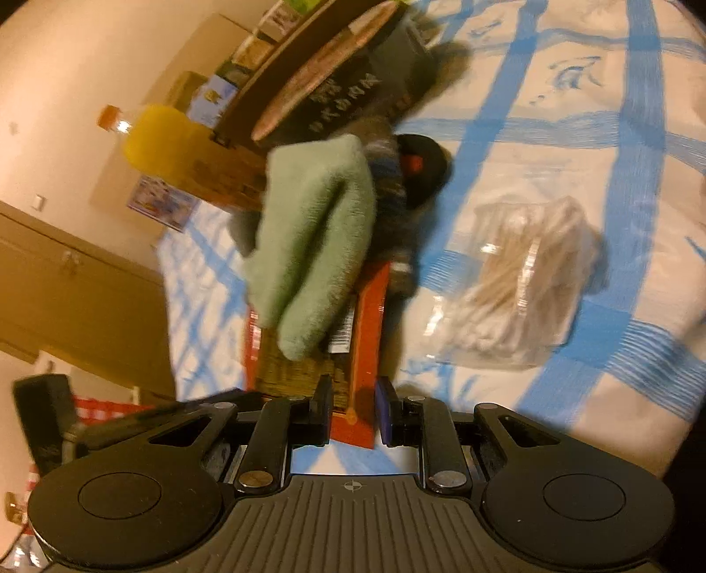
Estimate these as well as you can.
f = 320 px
1. Along the camera's depth axis, how much farther is the spot at [232, 220] than the spot at [578, 434]? Use a full sentence.
The camera's distance to the spot at [232, 220] is greater than its distance to the spot at [578, 434] by 0.235m.
2. Estimate how far from the lens the spot at [284, 529] is. Use a full sentence.
The spot at [284, 529] appears at a camera distance of 0.044m.
3. closer to camera: the spot at [559, 71] or the spot at [96, 215]? Use a full sentence.
When the spot at [559, 71] and the spot at [96, 215] are compared by distance to the camera, the closer is the spot at [559, 71].
4. Can you tell if the spot at [79, 264] is closer to the camera than the spot at [300, 159]?
Nope.
5. How far would I have to move to get from the spot at [96, 215] to the spot at [79, 264] in a straight line? Use a full sentence.
Taking depth into account, the spot at [96, 215] and the spot at [79, 264] are 0.301m apart.
